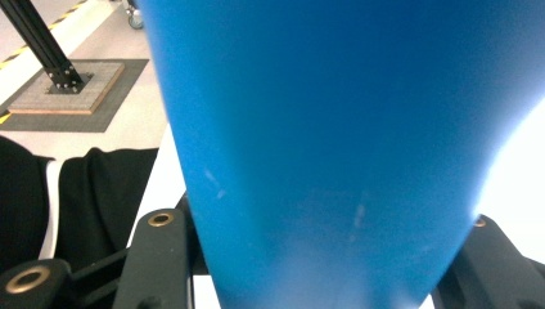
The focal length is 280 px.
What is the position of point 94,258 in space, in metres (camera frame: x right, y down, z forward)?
(-0.183, 0.106, 0.286)

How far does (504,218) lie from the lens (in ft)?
0.65

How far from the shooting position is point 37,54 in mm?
1190

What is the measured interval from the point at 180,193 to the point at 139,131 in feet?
3.48

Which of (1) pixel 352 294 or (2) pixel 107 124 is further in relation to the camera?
(2) pixel 107 124

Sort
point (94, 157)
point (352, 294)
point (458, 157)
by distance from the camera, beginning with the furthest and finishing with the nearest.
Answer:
point (94, 157) > point (352, 294) > point (458, 157)

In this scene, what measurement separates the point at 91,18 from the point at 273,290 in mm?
2413

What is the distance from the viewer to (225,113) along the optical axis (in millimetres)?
41

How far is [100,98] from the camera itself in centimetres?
129.9

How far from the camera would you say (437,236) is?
2.23 inches

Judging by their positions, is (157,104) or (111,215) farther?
(157,104)

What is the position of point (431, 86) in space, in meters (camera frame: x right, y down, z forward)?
(0.021, -0.009, 0.037)

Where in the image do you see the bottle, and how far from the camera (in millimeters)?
(334, 140), 42 millimeters

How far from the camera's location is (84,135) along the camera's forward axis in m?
1.15

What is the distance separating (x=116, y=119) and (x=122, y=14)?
116.8cm

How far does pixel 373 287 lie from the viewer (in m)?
0.07

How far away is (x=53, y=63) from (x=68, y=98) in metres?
0.16

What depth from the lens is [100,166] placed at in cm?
33.6
